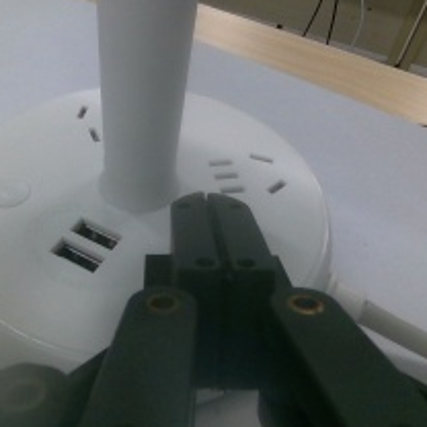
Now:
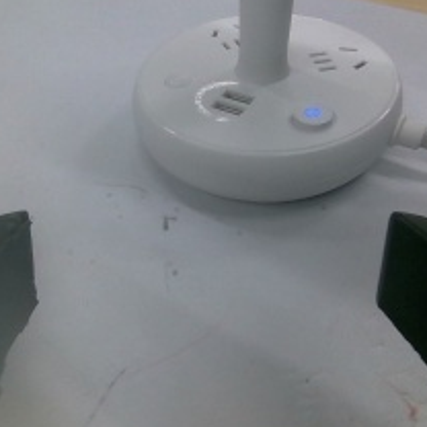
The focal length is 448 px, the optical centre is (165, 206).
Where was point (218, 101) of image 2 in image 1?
[65, 240]
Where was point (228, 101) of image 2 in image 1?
[81, 241]
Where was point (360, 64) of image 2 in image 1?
[277, 186]
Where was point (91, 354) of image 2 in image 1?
out of view
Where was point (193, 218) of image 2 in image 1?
out of view
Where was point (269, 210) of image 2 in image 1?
hidden
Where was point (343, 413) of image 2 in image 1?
out of view
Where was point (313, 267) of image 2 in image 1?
out of view
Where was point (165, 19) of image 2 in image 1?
[35, 68]
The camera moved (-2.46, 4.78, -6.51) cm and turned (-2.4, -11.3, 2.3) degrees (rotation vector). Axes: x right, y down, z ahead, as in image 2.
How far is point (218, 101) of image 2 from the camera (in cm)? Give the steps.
Same point in image 1: (65, 240)
Lens distortion: small
Corrected for the turn = (65, 240) rotated by (2.4, 11.3, -2.3) degrees = (156, 223)
Disparity in y = 223 - 101 = 122 px
Pixels from centre = 223 - 206 = 17 px
Depth = (focal length * move down - pixels from centre * move ahead) / disparity = (448 * 4.78 - 17 * (-6.51)) / 122 = (2141.44 - (-110.67)) / 122 = 2252.11 / 122 = 18.5 cm
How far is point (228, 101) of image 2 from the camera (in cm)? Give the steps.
Same point in image 1: (81, 241)
Lens distortion: small
Corrected for the turn = (81, 241) rotated by (2.4, 11.3, -2.3) degrees = (171, 223)
Disparity in y = 223 - 101 = 122 px
Pixels from centre = 223 - 206 = 17 px
Depth = (focal length * move down - pixels from centre * move ahead) / disparity = (448 * 4.78 - 17 * (-6.51)) / 122 = (2141.44 - (-110.67)) / 122 = 2252.11 / 122 = 18.5 cm
